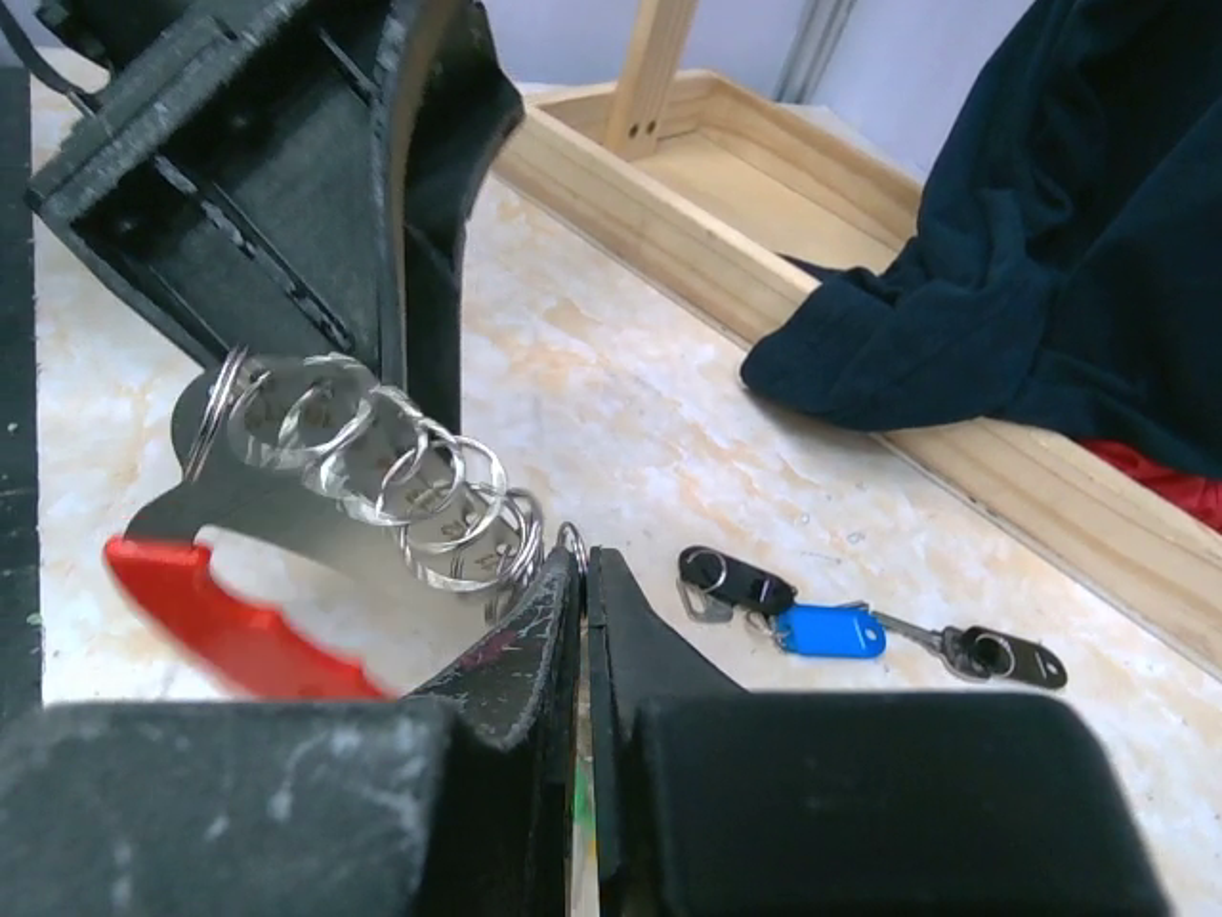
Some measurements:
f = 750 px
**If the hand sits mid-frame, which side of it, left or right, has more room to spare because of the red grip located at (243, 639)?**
Right.

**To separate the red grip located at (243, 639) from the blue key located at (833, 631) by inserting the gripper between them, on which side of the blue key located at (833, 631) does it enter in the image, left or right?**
Left.

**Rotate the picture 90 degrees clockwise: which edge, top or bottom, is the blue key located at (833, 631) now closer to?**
Bottom.

